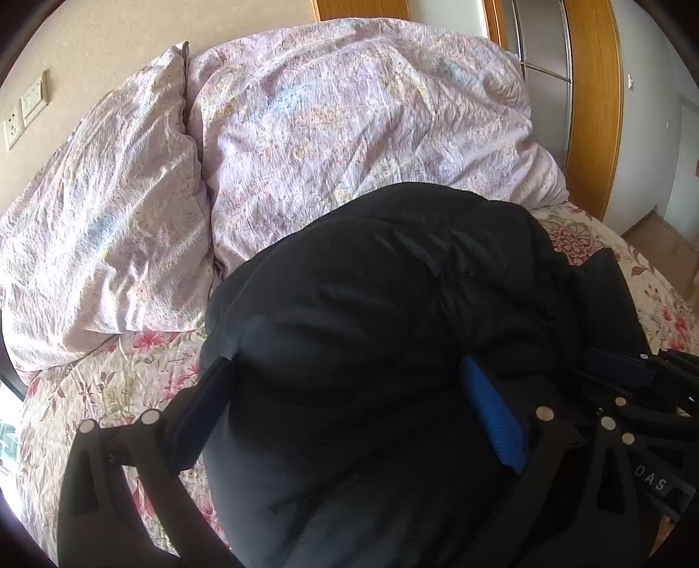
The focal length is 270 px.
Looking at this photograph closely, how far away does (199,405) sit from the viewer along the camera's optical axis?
0.075 metres

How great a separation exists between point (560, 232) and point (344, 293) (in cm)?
40.7

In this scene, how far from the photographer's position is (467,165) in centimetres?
29.3

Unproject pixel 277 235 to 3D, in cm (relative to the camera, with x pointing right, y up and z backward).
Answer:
(-7.9, 5.6, -29.3)

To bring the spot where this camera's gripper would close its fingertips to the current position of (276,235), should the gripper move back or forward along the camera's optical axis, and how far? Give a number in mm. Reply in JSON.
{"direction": "forward", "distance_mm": 163}

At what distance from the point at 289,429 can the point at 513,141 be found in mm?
423

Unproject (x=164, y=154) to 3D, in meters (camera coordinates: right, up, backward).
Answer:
(-0.216, 0.154, -0.235)

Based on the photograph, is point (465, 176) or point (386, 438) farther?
point (465, 176)

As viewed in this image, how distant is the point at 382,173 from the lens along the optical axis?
0.279 metres

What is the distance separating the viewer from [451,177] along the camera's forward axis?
29.7 cm

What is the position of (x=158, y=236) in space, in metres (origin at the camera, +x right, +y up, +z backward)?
(-0.219, 0.057, -0.251)

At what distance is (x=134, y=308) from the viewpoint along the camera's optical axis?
250 millimetres

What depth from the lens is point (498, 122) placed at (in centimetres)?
29.5

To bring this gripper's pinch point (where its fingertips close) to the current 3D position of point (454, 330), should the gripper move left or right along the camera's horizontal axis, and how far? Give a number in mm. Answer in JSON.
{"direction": "right", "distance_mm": 48}

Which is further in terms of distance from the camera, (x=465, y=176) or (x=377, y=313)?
(x=465, y=176)

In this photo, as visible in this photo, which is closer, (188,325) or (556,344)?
(556,344)

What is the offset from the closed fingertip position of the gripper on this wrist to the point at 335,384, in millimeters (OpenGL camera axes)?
(-5, -2, 35)

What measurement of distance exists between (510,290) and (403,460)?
9.3cm

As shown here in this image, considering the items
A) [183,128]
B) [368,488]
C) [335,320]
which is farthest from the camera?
[183,128]

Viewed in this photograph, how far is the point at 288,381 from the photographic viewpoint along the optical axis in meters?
0.099

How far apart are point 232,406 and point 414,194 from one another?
0.139 m

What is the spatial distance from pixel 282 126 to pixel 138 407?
0.349m

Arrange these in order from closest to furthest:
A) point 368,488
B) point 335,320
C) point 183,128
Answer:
point 368,488 < point 335,320 < point 183,128

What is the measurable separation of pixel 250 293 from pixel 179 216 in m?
0.222

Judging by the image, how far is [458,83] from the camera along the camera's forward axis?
0.935 feet

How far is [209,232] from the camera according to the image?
0.293m

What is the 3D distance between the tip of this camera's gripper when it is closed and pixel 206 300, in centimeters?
22.5
